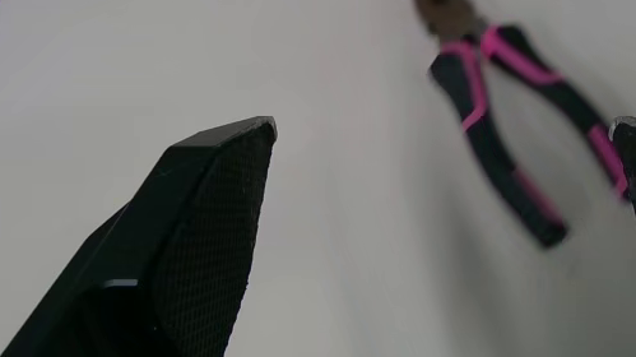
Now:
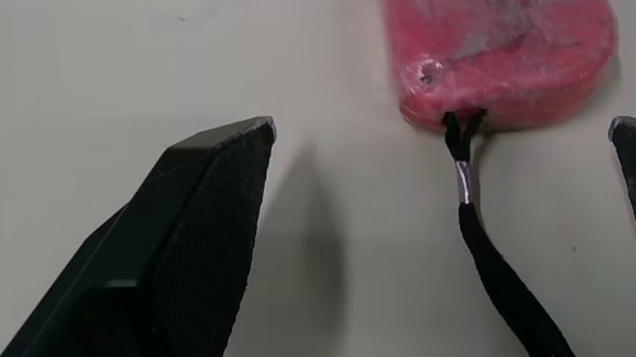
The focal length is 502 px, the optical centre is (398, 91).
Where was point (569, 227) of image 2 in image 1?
out of view
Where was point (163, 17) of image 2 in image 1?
out of view
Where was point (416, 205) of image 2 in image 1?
out of view
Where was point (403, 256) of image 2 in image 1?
out of view
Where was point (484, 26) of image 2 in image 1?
out of view
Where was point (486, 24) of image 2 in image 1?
out of view
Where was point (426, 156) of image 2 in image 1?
out of view
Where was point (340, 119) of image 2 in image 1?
out of view
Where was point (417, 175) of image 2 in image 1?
out of view
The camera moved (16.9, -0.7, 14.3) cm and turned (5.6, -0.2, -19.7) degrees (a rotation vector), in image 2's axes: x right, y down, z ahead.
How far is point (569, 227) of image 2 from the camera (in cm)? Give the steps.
Match in image 1: out of view, so can't triangulate
Depth: about 10.0 cm
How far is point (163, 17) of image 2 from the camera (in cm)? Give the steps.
Match in image 1: out of view, so can't triangulate
Depth: about 14.0 cm
